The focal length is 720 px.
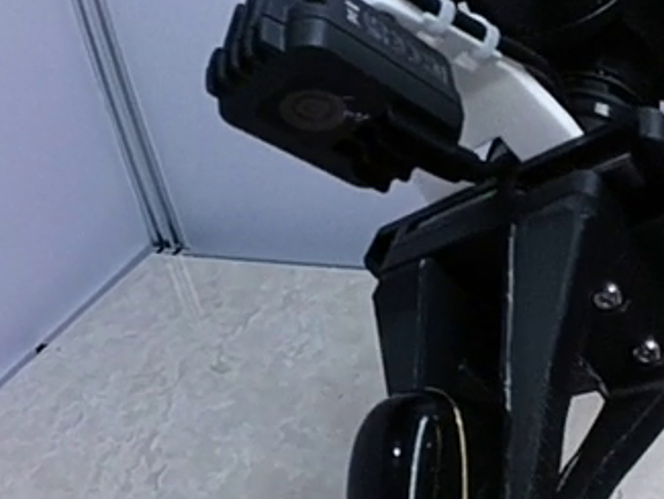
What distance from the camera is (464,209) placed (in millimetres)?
190

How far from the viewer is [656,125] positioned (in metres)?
0.158

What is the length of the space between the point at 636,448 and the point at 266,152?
71.5 centimetres

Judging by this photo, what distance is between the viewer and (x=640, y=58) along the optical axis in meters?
0.228

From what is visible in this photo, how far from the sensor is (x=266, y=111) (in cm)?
15.3

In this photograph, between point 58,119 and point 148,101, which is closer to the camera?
point 58,119

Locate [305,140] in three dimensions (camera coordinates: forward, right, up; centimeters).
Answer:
(16.2, -0.6, 2.5)

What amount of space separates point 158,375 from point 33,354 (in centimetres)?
20.4

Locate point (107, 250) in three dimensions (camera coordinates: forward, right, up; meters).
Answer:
(0.893, -0.287, -0.003)

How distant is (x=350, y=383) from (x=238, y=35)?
485 mm

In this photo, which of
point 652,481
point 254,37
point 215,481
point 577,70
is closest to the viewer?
point 254,37

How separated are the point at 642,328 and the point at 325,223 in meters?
0.700

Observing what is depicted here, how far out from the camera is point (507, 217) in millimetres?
173

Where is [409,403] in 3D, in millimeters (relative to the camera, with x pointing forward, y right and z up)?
(141, 15, -31)

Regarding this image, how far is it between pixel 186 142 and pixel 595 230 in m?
0.779

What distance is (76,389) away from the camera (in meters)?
0.681

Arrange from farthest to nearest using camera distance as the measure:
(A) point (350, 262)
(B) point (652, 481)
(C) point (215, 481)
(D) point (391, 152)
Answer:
(A) point (350, 262) → (C) point (215, 481) → (B) point (652, 481) → (D) point (391, 152)

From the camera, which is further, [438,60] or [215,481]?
[215,481]

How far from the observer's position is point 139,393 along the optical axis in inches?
25.84

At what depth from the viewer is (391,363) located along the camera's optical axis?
0.178 metres

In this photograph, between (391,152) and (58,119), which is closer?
(391,152)

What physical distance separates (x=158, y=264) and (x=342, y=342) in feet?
1.047

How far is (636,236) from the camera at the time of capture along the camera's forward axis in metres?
0.164
